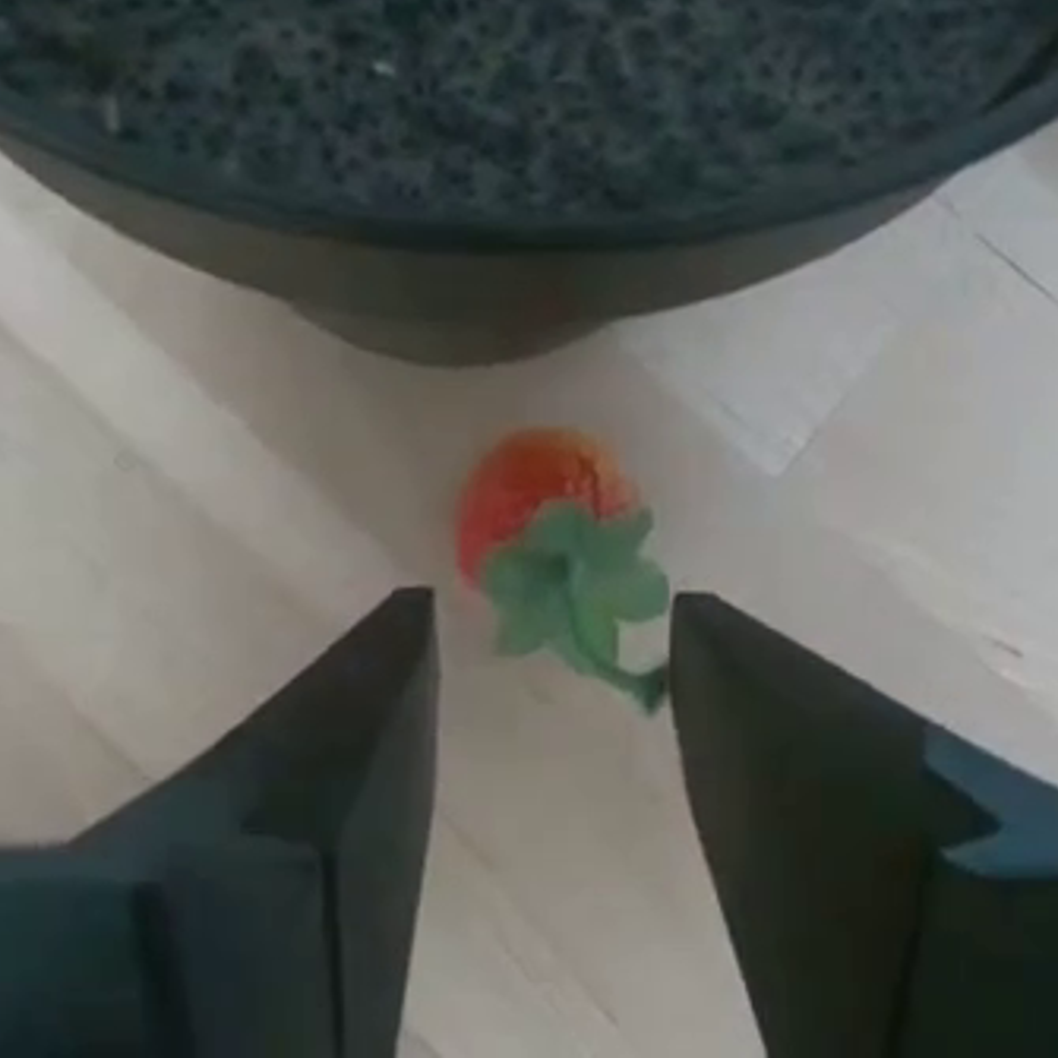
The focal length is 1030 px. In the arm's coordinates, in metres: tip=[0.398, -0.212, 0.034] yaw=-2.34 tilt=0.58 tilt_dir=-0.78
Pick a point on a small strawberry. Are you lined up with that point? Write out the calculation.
Small strawberry: pixel (554, 519)
Going straight down, the gripper lands at: (539, 680)
Error right in the image ~ 0.001 m
Error up in the image ~ 0.019 m
Image right, in the arm's axes = (cos(yaw), sin(yaw)) = (cos(-2.34), sin(-2.34)) = (-0.696, -0.718)
Image up, in the arm's axes = (-sin(yaw), cos(yaw)) = (0.718, -0.696)
Move = error right * image right + error up * image up = 0.001 * (-0.696, -0.718) + 0.019 * (0.718, -0.696) = (0.013, -0.014) m
New position = tip + move = (0.398, -0.212) + (0.013, -0.014) = (0.411, -0.226) m
Distance to move = sqrt(0.013**2 + (-0.014)**2) = 0.019 m
Lined up (within 0.02 m)? 0.019 < 0.02, so yes
